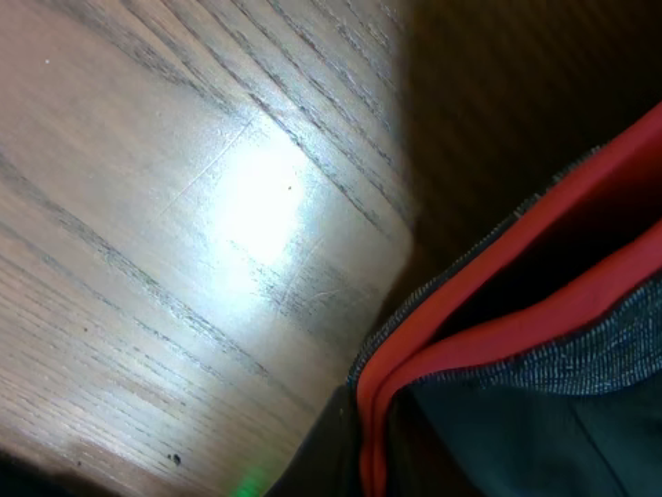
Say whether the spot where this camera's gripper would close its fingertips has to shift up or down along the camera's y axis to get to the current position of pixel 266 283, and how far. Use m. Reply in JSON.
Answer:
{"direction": "up", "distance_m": 0.022}

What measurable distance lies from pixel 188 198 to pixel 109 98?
3.3 cm

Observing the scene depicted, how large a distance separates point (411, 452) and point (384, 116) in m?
0.086

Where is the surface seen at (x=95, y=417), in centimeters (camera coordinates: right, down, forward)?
(-9.8, 7.1, 19.6)

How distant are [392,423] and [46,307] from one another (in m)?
0.147

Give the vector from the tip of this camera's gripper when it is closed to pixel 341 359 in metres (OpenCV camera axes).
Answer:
(-0.004, 0.006, 0.068)

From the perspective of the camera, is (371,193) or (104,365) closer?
(371,193)

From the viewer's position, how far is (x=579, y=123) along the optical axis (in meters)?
0.113

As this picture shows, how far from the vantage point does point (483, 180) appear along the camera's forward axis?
0.124 meters

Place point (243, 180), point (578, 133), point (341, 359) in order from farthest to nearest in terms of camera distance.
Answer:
point (341, 359)
point (243, 180)
point (578, 133)

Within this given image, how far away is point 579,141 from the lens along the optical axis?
115 millimetres

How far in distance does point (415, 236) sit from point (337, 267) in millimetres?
27

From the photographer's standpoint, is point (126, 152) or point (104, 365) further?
point (104, 365)

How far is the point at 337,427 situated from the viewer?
72 millimetres

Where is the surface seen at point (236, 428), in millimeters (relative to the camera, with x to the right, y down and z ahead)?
(-38, 74, 188)

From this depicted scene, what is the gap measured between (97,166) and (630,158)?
0.147 metres

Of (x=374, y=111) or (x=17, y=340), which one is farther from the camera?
(x=17, y=340)

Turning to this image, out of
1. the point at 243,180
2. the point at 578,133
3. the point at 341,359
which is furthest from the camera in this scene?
the point at 341,359

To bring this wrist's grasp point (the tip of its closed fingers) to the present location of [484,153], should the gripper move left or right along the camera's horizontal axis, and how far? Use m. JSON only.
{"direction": "right", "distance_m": 0.034}

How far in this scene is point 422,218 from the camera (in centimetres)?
13.2

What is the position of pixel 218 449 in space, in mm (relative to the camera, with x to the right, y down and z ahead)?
(-48, 86, 196)

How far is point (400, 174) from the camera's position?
0.416 ft

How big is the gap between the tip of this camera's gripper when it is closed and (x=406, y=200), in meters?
0.061

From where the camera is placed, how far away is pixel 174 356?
17.3cm

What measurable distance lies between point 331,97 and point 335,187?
2.5 centimetres

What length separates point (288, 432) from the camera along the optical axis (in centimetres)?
18.5

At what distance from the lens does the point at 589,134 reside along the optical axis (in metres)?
0.113
